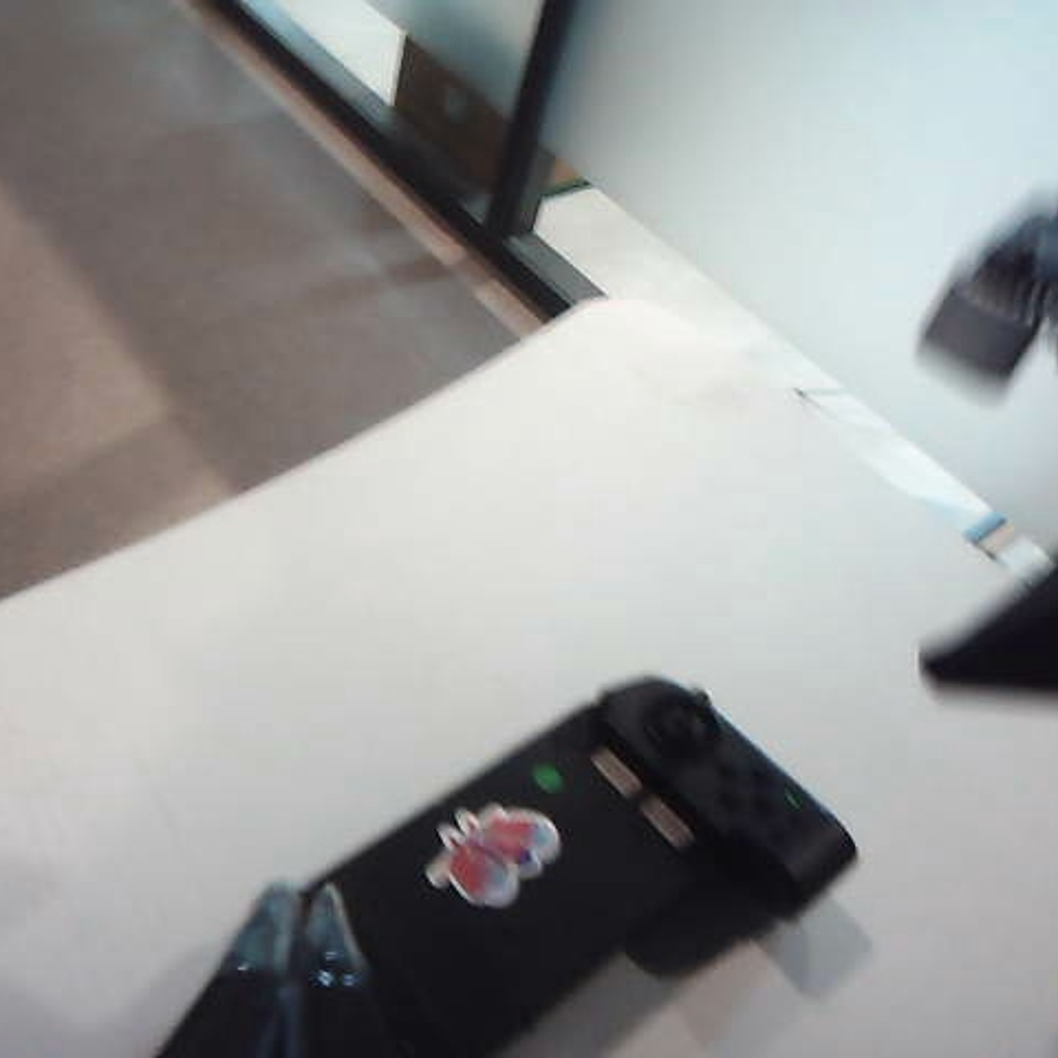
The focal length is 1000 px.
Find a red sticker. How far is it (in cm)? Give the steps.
Location: (490, 851)
Opposite edges: (442, 837), (540, 870)
Size in pixels = √((540 − 442)² + (870 − 837)²) = 103 px
Real size ≈ 3.6 cm
Depth = focal length × real size / size in pixels = 1000 × 3.6 / 103 = 35.0 cm
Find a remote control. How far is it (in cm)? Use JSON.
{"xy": [556, 880], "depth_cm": 34.9}
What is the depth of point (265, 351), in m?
1.440
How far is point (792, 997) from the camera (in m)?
0.371
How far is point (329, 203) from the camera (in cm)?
169.7
